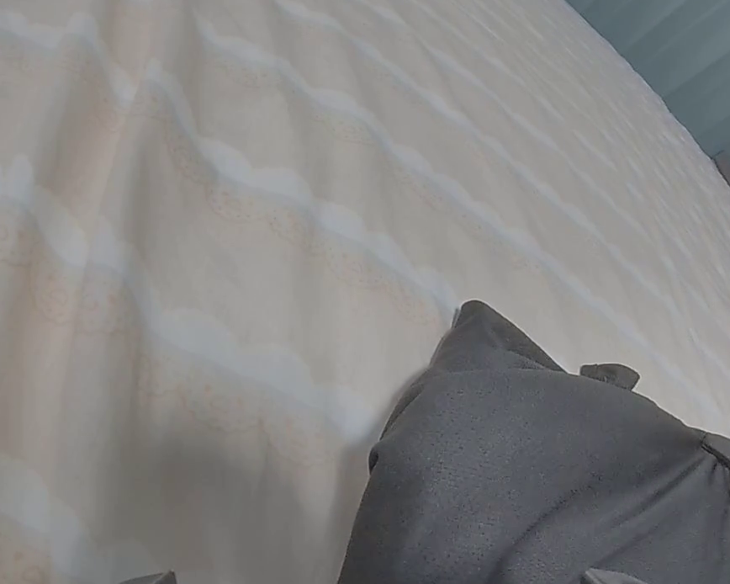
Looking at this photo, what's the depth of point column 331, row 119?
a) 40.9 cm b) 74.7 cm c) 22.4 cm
c)

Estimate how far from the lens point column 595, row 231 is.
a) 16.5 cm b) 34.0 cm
b)

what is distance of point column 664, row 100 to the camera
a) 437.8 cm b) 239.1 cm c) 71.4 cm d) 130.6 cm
d)

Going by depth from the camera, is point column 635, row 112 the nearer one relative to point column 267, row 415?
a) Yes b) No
b)

